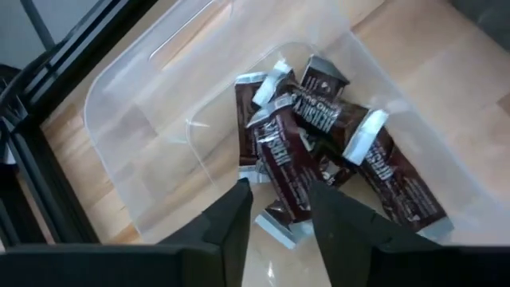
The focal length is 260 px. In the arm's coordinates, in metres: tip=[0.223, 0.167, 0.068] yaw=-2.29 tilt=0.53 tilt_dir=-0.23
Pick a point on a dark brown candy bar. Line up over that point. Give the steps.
Dark brown candy bar: at (289, 163)
Where the gripper would land: (295, 186)
Error right in the picture ≈ -0.003 m
Error up in the picture ≈ 0.013 m
Picture right, in the arm's axes = (cos(yaw), sin(yaw)) = (cos(-2.29), sin(-2.29)) = (-0.659, -0.752)
Picture up, in the arm's axes = (-sin(yaw), cos(yaw)) = (0.752, -0.659)
Move = error right × picture right + error up × picture up = -0.003 × (-0.659, -0.752) + 0.013 × (0.752, -0.659) = (0.012, -0.006) m
Target = tip + move = (0.223, 0.167) + (0.012, -0.006) = (0.235, 0.161) m
Distance to move = √(0.012² + (-0.006)²) = 0.013 m
Lined up to begin with (within 0.02 m)? 0.013 < 0.02, so yes
